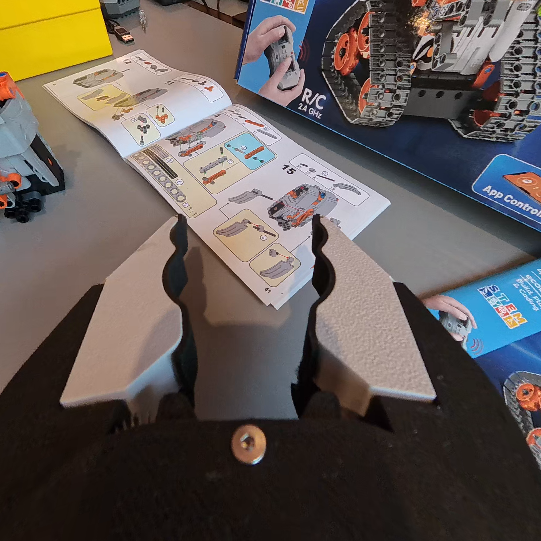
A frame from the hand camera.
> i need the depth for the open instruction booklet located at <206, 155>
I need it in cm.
The open instruction booklet located at <206, 155> sits about 23.3 centimeters away.
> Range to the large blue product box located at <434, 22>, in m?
Approximately 0.168 meters.
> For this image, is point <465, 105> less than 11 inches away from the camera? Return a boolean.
True
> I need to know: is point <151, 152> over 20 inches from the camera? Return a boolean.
False
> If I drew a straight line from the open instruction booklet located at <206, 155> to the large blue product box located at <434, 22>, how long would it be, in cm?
The distance is about 17.4 centimeters.
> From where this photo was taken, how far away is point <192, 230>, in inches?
Somewhere near 8.1 inches.
